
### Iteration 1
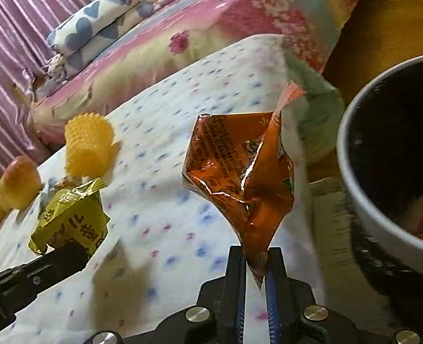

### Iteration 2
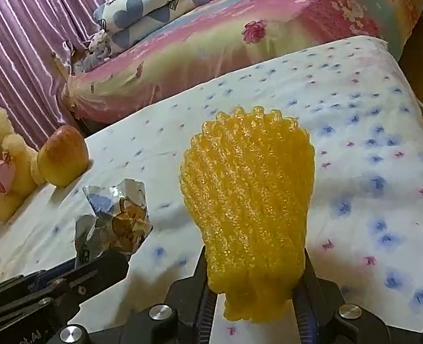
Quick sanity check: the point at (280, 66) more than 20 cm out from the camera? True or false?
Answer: true
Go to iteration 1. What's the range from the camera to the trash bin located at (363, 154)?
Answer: 18.3 cm
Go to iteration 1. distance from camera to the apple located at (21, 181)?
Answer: 41.7 cm
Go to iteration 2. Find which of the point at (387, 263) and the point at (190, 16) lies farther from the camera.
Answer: the point at (190, 16)
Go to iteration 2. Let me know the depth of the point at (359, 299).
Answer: 11.0 cm
